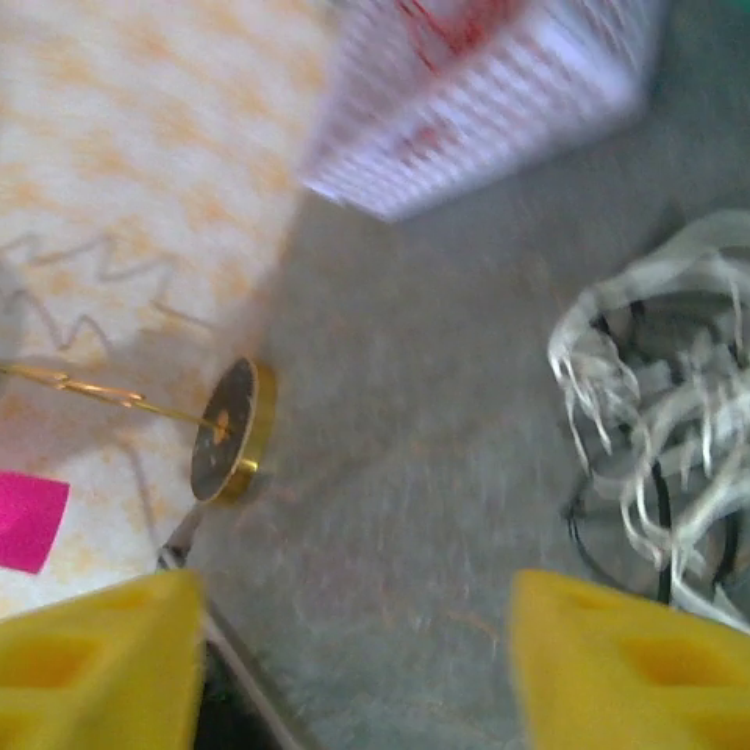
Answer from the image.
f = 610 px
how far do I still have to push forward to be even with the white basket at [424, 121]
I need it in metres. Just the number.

0.305

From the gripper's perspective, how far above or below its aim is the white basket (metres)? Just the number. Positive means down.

-0.048

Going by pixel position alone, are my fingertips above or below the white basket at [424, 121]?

below

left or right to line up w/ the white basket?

right

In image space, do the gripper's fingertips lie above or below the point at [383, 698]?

above

